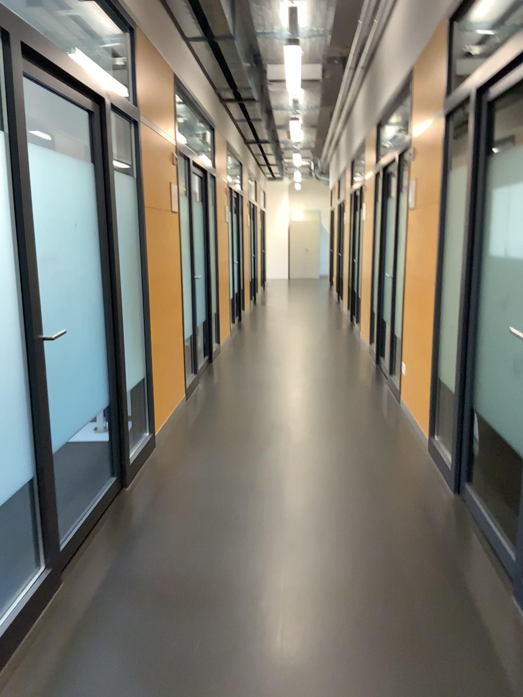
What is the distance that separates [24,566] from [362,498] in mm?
1687

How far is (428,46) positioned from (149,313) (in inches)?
104

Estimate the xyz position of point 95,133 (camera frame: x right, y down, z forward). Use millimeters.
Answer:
(-841, -1072, 2926)

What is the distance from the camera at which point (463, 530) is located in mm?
2787

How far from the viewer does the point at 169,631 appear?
81.8 inches

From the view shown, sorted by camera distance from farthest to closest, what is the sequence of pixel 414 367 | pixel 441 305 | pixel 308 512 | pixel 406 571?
pixel 414 367 → pixel 441 305 → pixel 308 512 → pixel 406 571

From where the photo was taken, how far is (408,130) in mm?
4371

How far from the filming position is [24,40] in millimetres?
2064

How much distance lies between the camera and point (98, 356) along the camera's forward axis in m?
3.01

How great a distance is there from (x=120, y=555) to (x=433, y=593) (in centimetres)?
134

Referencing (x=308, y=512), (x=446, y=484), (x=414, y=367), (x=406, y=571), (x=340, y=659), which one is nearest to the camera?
(x=340, y=659)

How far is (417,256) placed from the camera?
4.12 meters

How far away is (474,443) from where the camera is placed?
3.66 metres

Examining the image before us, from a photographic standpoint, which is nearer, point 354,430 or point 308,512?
point 308,512

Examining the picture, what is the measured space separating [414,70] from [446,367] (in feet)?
7.44

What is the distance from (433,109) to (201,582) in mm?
3373

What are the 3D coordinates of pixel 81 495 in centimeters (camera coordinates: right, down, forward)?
(-85, 70, 273)

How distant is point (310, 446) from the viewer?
388 centimetres

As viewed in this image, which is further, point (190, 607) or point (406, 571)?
point (406, 571)

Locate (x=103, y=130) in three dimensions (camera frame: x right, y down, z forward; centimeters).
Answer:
(-81, -110, 295)

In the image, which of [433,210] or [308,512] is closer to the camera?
[308,512]

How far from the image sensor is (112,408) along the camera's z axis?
10.3 ft

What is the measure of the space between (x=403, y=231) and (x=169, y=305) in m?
1.89
